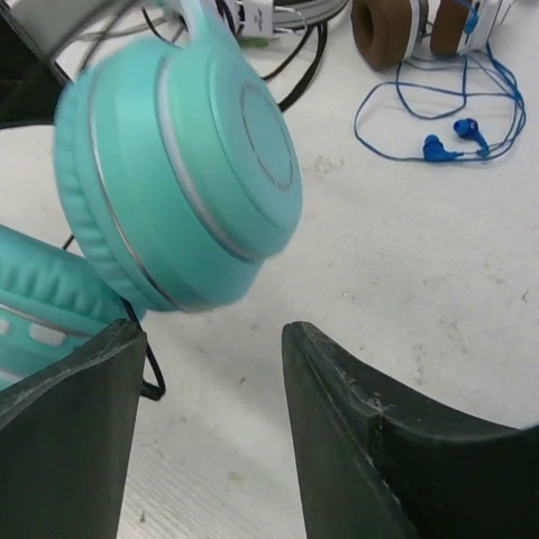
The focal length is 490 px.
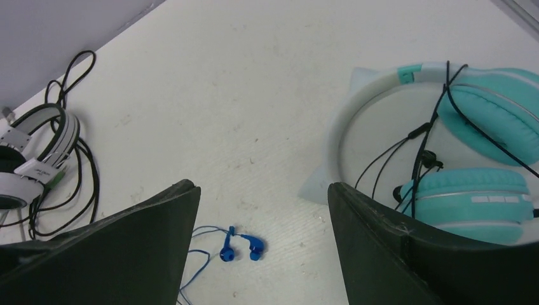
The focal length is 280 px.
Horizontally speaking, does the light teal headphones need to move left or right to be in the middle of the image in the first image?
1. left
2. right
2
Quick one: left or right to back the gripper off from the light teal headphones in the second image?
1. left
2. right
1
